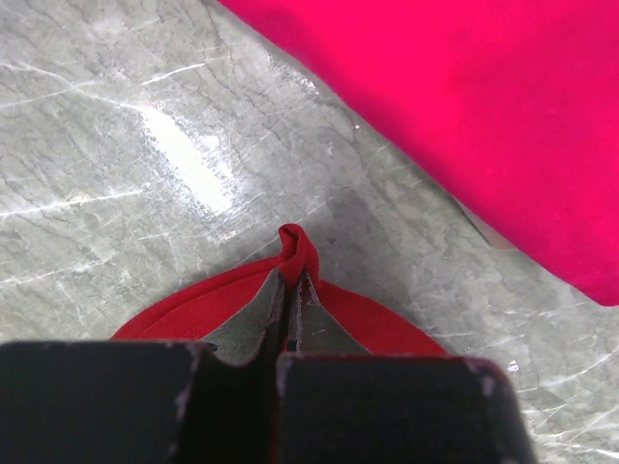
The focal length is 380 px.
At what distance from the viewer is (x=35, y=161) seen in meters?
0.188

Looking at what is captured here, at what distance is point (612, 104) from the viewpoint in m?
0.118

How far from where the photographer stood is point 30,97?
17.9 cm

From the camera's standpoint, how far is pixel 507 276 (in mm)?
198

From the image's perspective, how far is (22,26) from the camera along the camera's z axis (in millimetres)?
170

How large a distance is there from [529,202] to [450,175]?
2.8 centimetres

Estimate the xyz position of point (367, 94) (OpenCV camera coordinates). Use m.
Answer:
(0.020, -0.048, 0.129)

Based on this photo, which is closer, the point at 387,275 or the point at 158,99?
the point at 158,99

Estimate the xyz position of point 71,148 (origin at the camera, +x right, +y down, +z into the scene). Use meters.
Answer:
(-0.117, -0.043, 0.185)

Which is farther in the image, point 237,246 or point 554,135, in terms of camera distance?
point 237,246

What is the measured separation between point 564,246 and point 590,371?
128mm

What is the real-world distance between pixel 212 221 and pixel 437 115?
4.71 inches

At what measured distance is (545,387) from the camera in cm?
21.7

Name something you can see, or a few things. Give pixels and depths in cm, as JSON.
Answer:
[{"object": "folded pink-magenta t-shirt", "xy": [464, 106], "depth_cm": 12.4}]

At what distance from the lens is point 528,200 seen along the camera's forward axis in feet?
0.427

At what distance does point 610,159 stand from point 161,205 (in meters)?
0.187

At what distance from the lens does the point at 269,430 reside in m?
0.069
